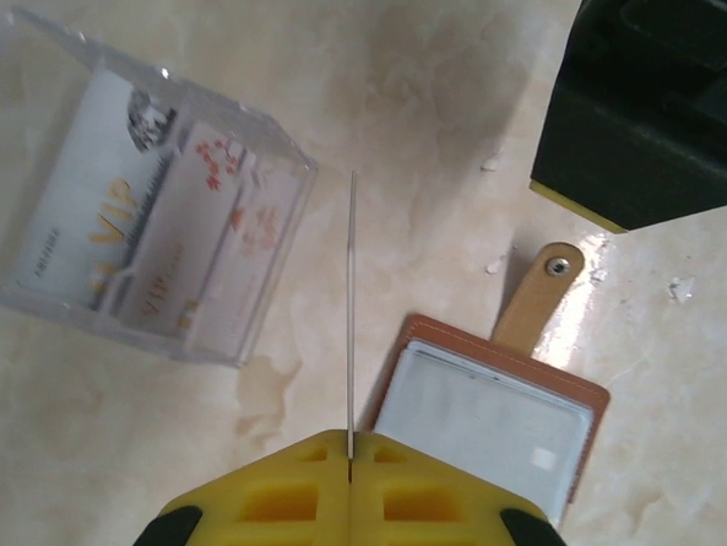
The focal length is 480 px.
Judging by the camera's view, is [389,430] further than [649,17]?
Yes

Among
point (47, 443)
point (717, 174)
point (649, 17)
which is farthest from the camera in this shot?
point (47, 443)

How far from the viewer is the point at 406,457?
0.079m

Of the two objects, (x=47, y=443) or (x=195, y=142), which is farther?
(x=47, y=443)

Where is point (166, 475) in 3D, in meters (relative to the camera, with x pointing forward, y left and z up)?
(0.219, 0.092, -0.095)

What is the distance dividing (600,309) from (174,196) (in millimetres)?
206

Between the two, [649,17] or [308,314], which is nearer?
[649,17]

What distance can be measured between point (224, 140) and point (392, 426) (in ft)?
0.474

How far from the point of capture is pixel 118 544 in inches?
8.47

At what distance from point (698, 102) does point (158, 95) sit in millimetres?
179

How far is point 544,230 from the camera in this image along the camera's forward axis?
0.245 meters

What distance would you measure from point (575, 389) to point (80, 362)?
23.6 cm

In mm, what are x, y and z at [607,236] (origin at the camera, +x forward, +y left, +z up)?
(247, -123, 19)

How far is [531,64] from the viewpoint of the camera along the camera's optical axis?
0.252 metres

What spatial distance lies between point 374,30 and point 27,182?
0.186 meters

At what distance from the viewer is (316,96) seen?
0.241 metres

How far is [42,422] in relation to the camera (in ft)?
0.711

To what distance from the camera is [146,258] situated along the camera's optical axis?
18.3 centimetres

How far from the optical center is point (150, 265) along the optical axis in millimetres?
185

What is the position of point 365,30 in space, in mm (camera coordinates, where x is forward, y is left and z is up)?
(246, -1, 123)

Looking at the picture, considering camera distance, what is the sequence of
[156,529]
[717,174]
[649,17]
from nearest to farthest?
1. [156,529]
2. [649,17]
3. [717,174]

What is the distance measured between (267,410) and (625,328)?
182 mm

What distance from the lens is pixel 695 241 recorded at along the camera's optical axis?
0.823ft
